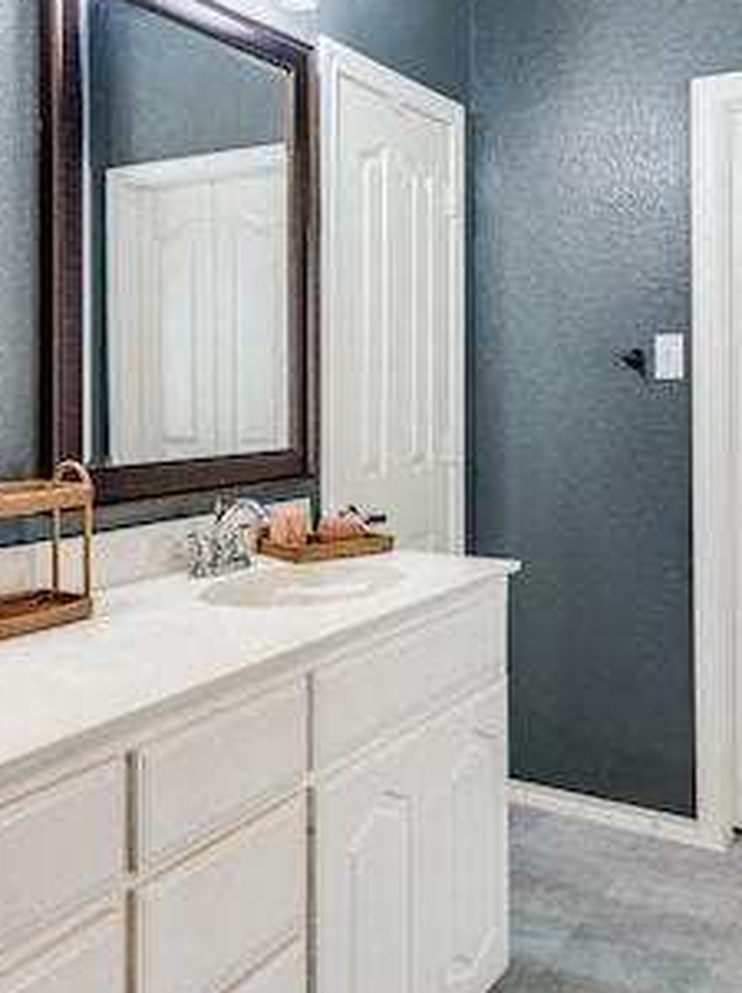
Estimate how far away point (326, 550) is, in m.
2.184
